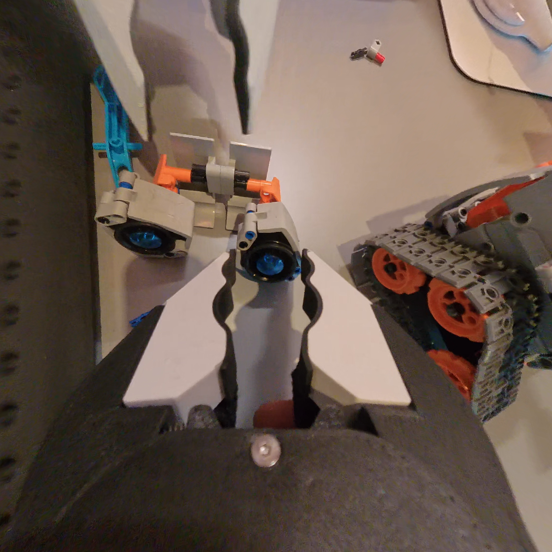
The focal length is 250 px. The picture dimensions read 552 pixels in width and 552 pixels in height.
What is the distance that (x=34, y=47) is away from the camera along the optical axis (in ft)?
0.49

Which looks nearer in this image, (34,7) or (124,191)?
(124,191)

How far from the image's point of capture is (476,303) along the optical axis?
11.4 cm

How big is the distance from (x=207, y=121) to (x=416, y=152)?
7.29 inches

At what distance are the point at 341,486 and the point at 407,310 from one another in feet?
0.54

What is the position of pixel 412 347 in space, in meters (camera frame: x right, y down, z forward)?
(0.041, 0.022, 0.078)

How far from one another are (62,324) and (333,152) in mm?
220

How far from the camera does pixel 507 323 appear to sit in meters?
0.12

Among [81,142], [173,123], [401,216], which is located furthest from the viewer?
[401,216]

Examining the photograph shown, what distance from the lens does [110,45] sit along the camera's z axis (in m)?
0.10

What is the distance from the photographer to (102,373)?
6.6 cm

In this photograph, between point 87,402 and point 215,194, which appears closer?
point 87,402

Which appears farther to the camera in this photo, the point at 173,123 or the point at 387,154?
the point at 387,154

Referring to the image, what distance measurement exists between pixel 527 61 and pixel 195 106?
0.38 m

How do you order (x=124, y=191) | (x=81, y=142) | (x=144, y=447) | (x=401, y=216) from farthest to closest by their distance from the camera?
(x=401, y=216) > (x=81, y=142) > (x=124, y=191) > (x=144, y=447)

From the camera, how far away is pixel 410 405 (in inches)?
2.47

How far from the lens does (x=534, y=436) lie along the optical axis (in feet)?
0.64

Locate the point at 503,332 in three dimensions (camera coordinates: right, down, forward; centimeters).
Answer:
(10.1, 2.5, 11.5)

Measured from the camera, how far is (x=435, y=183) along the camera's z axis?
0.23 metres

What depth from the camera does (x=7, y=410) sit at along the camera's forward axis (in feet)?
0.37

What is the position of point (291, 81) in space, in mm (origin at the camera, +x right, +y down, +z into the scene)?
(13, -168, 217)

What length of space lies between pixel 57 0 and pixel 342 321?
10.61 inches

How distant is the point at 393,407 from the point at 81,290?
0.15 metres
